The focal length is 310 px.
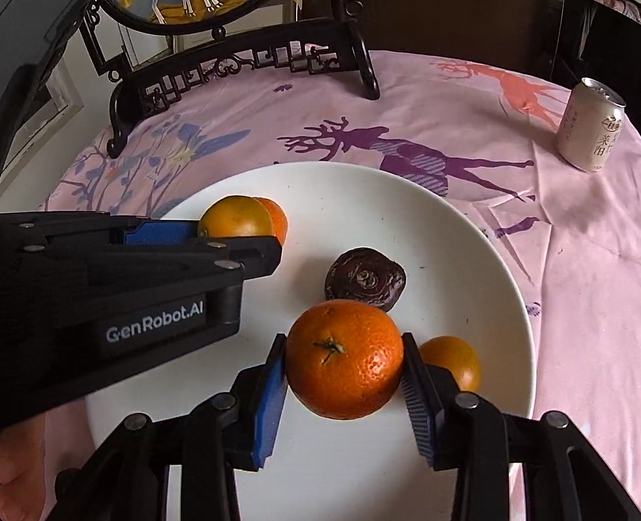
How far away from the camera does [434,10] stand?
658mm

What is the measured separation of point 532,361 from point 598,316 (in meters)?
0.09

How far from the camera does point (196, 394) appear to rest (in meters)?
0.16

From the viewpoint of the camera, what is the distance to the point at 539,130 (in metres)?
0.26

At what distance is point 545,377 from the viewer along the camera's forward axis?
13.3cm

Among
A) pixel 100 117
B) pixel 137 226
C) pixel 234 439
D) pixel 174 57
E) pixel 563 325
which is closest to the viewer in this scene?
pixel 234 439

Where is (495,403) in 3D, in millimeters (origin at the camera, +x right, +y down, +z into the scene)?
(80, 67, 117)

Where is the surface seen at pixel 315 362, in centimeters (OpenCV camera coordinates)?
(-0.2, 3.1, 9.3)

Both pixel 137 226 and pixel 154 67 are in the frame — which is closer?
pixel 137 226

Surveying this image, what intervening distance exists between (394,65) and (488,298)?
388 millimetres

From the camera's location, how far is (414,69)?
370 mm

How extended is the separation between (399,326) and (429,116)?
0.778 ft

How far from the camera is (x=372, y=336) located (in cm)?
9.5

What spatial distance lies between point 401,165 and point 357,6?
0.803 feet

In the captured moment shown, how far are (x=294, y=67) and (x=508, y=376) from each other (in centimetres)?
41.8

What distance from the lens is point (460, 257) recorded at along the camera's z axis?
164mm

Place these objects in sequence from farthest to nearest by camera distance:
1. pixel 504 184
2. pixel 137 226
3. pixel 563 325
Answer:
pixel 504 184 > pixel 563 325 > pixel 137 226

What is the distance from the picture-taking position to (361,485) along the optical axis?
12.1cm

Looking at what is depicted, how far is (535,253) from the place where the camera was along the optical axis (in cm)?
17.5

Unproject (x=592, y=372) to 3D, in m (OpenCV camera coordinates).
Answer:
(0.162, 0.068, 0.125)

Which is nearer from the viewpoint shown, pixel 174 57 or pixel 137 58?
pixel 174 57

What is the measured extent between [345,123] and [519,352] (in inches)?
10.32

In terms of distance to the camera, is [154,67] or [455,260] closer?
[455,260]
